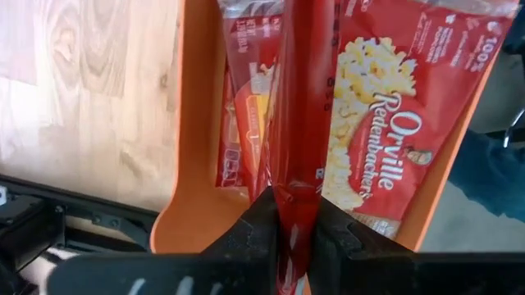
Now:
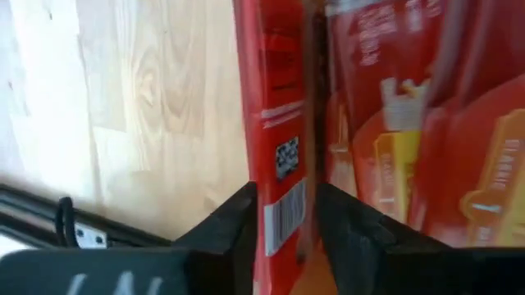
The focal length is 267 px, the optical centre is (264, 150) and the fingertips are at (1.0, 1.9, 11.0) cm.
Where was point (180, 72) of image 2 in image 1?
[102, 36]
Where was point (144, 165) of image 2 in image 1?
[56, 120]
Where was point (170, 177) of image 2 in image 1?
[84, 134]
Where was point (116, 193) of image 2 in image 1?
[19, 148]
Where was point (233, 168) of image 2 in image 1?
[149, 127]
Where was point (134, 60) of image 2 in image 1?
[50, 15]
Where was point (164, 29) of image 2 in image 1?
out of view
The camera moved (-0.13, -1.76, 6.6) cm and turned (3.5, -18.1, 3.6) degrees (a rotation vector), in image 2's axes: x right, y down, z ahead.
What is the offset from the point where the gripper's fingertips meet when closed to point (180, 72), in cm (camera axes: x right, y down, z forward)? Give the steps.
In image 1: (102, 36)
Lens distortion: small, but the shift is too small to rely on once the turn is undone
Depth by eye: about 23.3 cm
Right of the camera = (x - centre x) * depth / focal length = (180 - 264) * 23.3 / 267 = -7.3 cm
Down from the camera = (y - centre y) * depth / focal length = (72 - 150) * 23.3 / 267 = -6.8 cm
Offset = (right, down, depth) - fingertips = (-7.3, -6.8, 23.3) - (1.0, 1.9, 11.0) = (-8.3, -8.7, 12.3) cm
Between the fingers? no
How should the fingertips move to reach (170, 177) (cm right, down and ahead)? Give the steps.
In image 1: (84, 134)
Lens distortion: small, but the shift is too small to rely on once the turn is undone
Depth by eye: about 27.3 cm
Right of the camera = (x - centre x) * depth / focal length = (170 - 264) * 27.3 / 267 = -9.6 cm
Down from the camera = (y - centre y) * depth / focal length = (177 - 150) * 27.3 / 267 = 2.8 cm
Offset = (right, down, depth) - fingertips = (-9.6, 2.8, 27.3) - (1.0, 1.9, 11.0) = (-10.6, 0.9, 16.3) cm
Between the fingers? no
